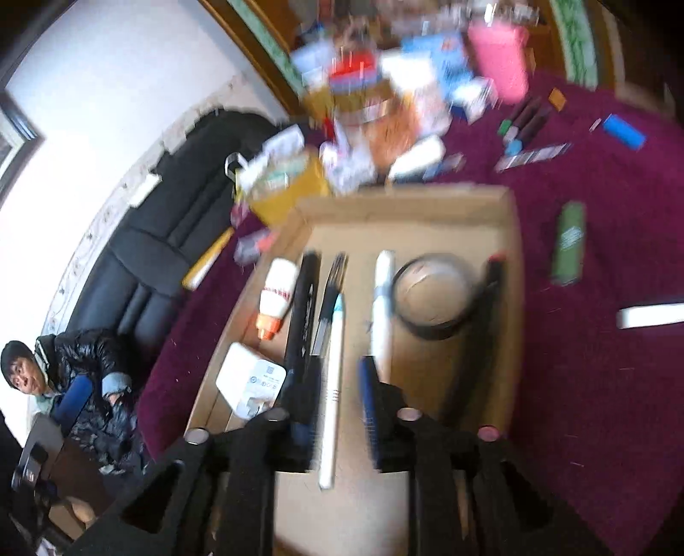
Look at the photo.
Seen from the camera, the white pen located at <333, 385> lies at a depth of 6.8 inches.
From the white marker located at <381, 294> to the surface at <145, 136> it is 57.9 inches.
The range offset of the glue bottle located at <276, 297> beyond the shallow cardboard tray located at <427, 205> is 1.2 inches.
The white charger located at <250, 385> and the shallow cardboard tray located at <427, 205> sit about 7.5 inches from each other.
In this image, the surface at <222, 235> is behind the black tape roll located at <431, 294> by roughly 34.4 inches.
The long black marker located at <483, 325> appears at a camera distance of 5.5 inches.
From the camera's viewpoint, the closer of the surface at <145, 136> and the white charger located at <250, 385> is the white charger located at <250, 385>.
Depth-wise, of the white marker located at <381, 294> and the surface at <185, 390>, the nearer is the white marker located at <381, 294>.
